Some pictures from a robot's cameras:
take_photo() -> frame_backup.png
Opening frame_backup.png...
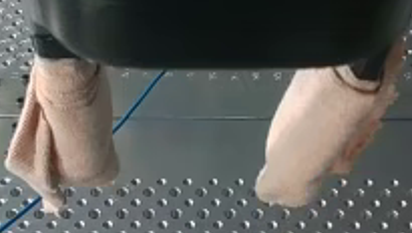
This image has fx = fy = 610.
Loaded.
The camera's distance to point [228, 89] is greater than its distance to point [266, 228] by 11 cm.
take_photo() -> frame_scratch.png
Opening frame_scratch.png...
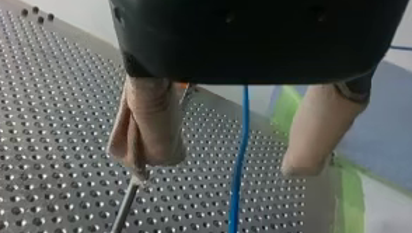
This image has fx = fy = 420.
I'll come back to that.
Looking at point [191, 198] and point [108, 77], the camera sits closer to point [191, 198].
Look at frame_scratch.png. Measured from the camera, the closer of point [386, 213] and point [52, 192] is point [52, 192].
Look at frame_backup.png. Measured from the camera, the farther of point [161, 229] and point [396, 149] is point [396, 149].
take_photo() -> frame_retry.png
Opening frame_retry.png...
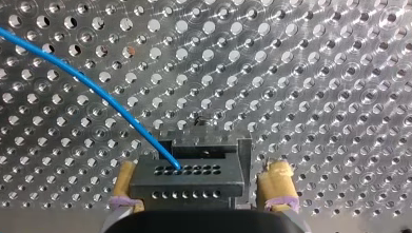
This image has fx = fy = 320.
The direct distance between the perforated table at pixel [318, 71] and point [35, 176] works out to 27 cm.
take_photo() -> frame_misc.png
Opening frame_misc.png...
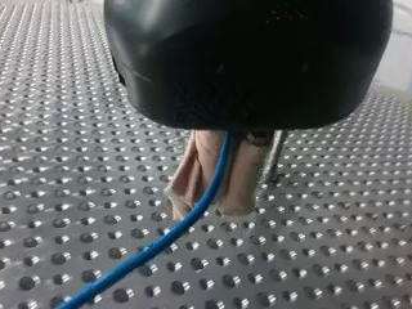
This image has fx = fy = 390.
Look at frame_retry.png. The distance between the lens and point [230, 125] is 28 cm.
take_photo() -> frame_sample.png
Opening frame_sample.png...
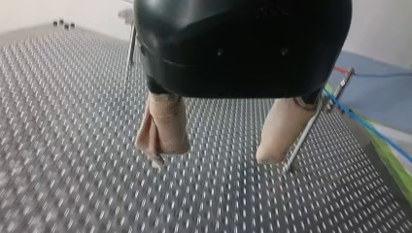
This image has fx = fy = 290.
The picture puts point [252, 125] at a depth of 54 cm.
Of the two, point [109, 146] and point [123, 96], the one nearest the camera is point [109, 146].
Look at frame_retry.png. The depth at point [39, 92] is 26 cm.
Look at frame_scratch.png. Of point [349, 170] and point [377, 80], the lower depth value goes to point [349, 170].
